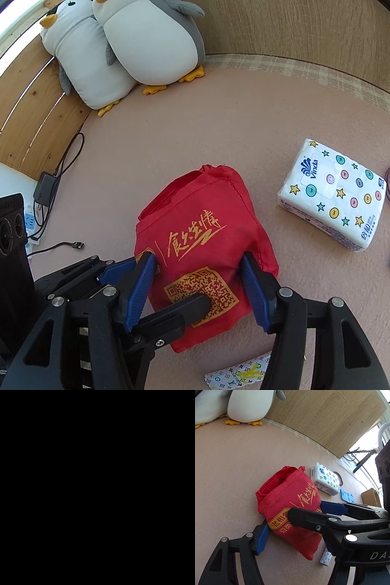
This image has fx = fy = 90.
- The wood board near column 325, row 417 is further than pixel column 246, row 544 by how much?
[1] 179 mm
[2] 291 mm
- 1
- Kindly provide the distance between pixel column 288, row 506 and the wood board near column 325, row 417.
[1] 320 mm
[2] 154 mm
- 1
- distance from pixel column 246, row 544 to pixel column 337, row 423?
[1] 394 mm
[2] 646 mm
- 1
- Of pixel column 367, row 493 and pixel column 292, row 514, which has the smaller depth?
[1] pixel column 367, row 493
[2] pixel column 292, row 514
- 2
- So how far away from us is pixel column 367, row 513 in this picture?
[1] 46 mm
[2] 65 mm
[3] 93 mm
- 3
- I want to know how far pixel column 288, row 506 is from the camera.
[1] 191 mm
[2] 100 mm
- 2
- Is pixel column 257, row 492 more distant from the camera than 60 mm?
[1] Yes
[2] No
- 1
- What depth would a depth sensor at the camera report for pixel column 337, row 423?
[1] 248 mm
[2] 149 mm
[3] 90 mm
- 1
